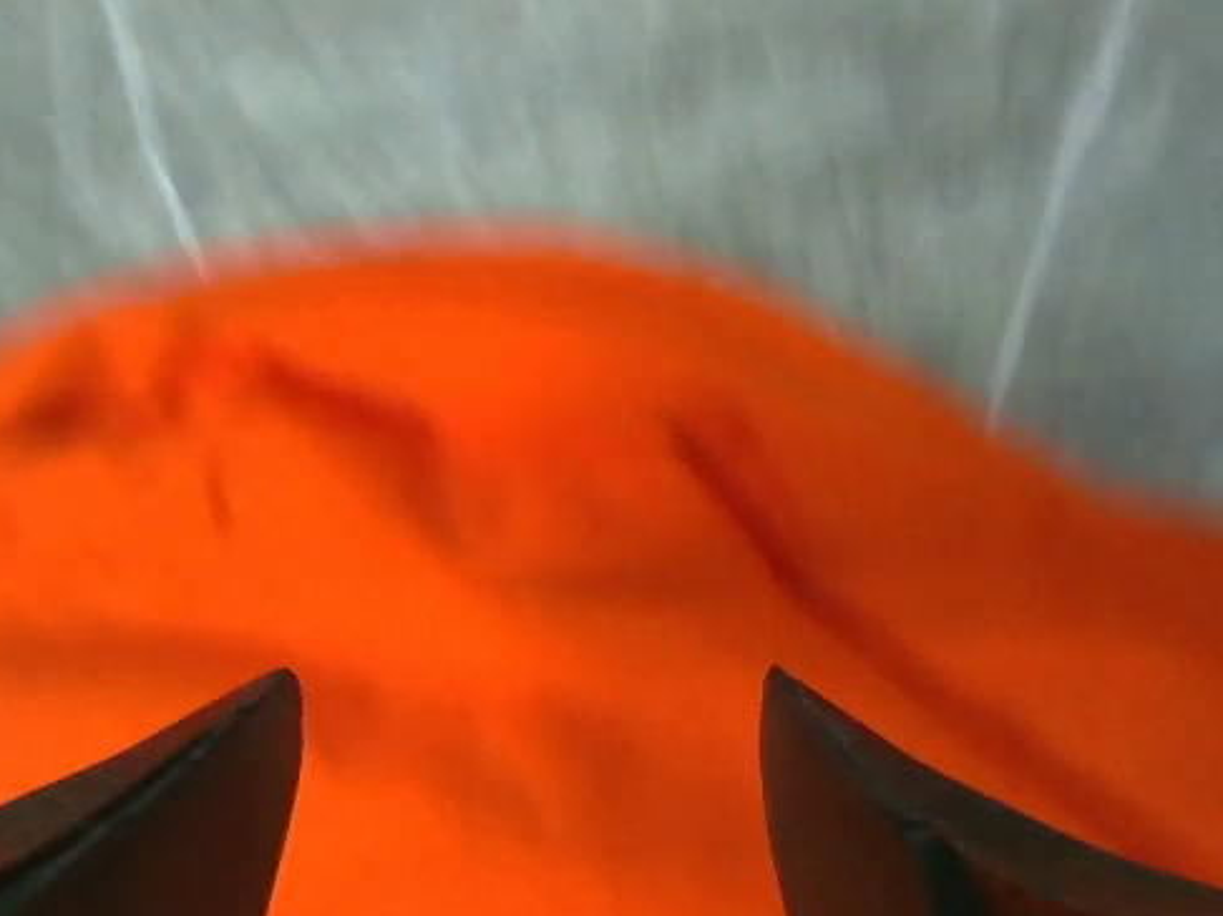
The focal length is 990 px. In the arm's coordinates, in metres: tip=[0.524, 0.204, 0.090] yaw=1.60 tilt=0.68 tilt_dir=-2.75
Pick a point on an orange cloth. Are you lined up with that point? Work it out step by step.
Orange cloth: pixel (527, 491)
Where the gripper would land if it went straight down: (622, 590)
Gap right in the picture ~ -0.021 m
Gap up in the picture ~ 0.021 m
Picture right, in the arm's axes = (cos(yaw), sin(yaw)) = (cos(1.60), sin(1.60)) = (-0.029, 1.000)
Picture up, in the arm's axes = (-sin(yaw), cos(yaw)) = (-1.000, -0.029)
Move = gap right * picture right + gap up * picture up = -0.021 * (-0.029, 1.000) + 0.021 * (-1.000, -0.029) = (-0.020, -0.022) m
Goal = tip + move = (0.524, 0.204) + (-0.020, -0.022) = (0.504, 0.182) m
Length of the move = sqrt((-0.020)**2 + (-0.022)**2) = 0.030 m
Lined up (within 0.02 m)? 0.030 >= 0.02, so no
